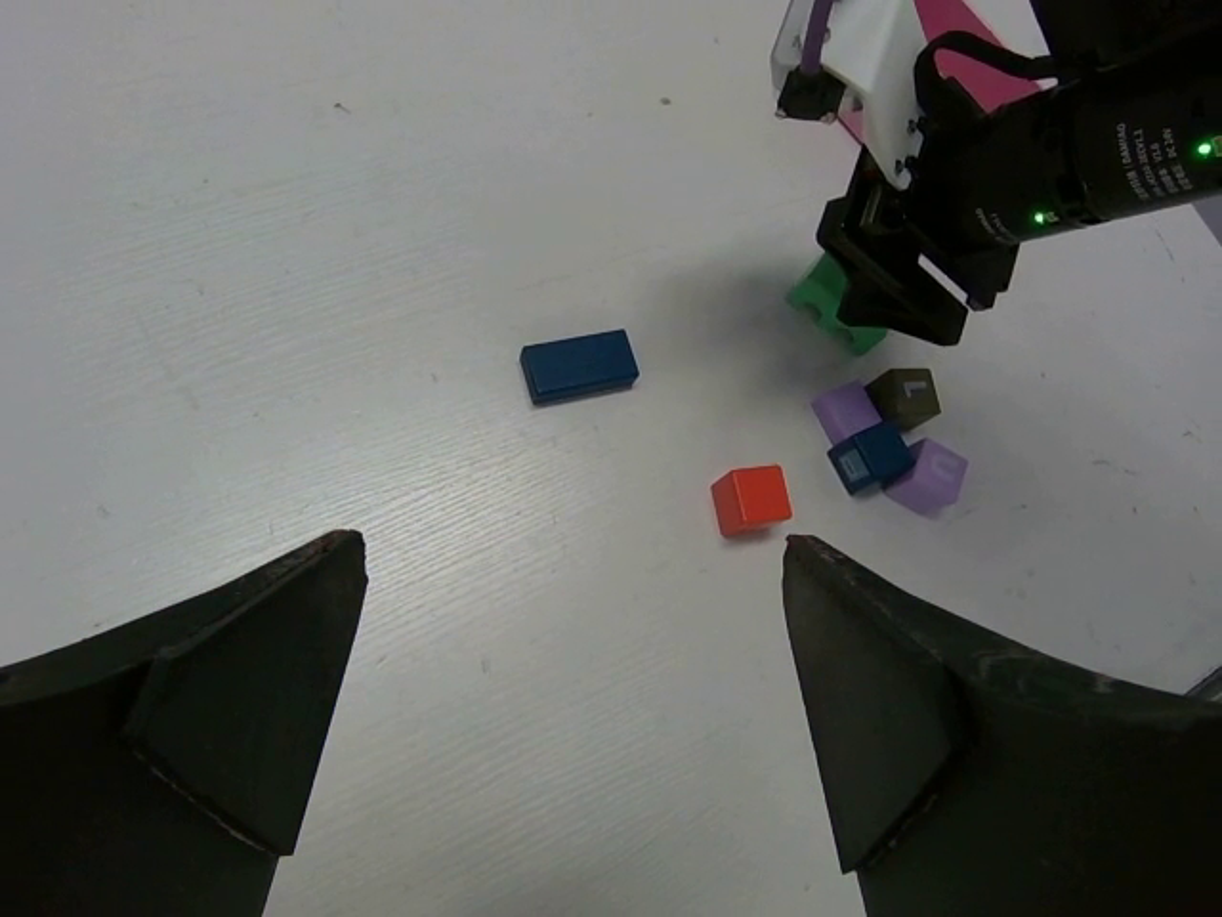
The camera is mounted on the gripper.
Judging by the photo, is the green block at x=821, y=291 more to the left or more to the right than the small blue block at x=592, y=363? right
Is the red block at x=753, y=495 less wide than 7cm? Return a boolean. true
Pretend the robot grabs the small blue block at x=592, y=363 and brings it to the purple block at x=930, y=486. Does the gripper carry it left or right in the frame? right
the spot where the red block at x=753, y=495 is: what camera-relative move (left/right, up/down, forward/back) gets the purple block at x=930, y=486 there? 10.6cm left, 0.4cm down, 2.8cm back
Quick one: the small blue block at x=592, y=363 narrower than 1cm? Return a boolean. false
